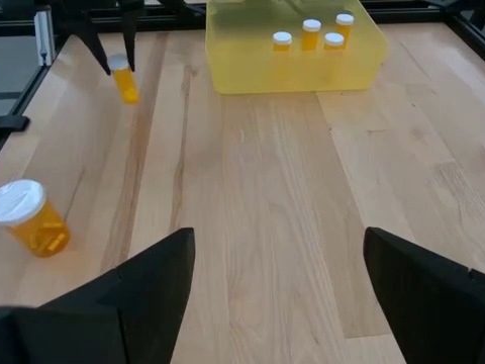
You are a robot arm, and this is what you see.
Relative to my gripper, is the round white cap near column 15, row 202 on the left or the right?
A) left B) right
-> A
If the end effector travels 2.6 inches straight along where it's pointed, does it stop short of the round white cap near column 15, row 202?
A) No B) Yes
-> B
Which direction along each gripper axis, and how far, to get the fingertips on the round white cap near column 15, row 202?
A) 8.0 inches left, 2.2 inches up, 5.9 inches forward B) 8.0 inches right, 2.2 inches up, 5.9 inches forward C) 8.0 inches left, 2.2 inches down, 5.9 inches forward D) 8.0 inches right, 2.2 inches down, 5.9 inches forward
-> C
